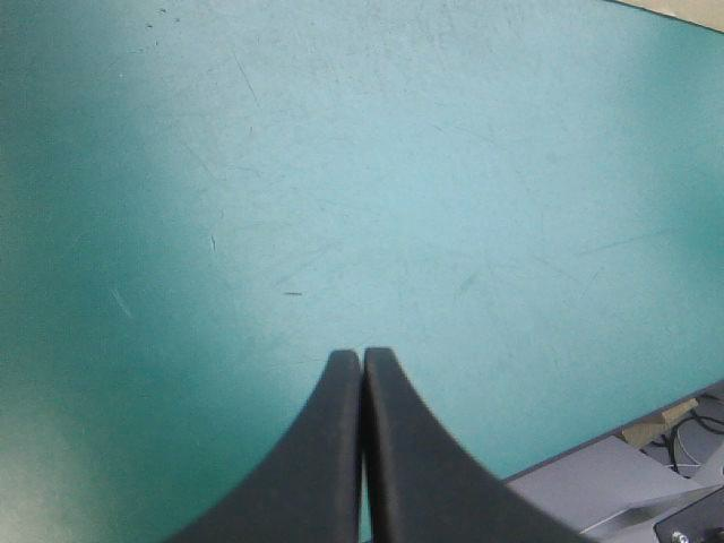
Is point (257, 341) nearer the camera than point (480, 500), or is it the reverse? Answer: That's point (480, 500).
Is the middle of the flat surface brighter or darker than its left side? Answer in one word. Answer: Brighter
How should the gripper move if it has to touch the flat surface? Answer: Slowly and gently, without scraping it.
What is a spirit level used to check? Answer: Whether a surface is level or upright
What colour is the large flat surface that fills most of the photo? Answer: It is teal, a blue-green colour.
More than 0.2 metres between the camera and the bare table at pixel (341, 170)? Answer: yep
